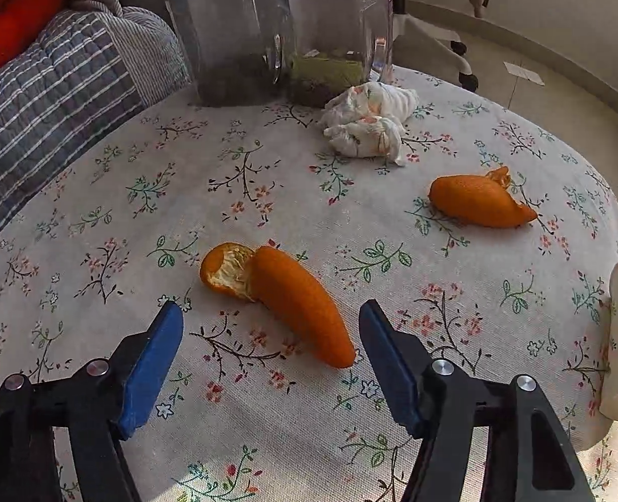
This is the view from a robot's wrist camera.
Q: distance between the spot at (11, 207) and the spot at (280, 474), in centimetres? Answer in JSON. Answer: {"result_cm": 35.4}
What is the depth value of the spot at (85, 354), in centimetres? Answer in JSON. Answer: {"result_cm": 14.4}
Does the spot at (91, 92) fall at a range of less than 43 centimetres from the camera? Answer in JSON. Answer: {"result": true}
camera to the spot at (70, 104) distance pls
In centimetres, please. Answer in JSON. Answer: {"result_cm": 22.0}
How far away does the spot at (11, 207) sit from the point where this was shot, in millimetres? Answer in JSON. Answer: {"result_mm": 216}
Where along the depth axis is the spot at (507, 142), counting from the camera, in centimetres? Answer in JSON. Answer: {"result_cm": 22.2}
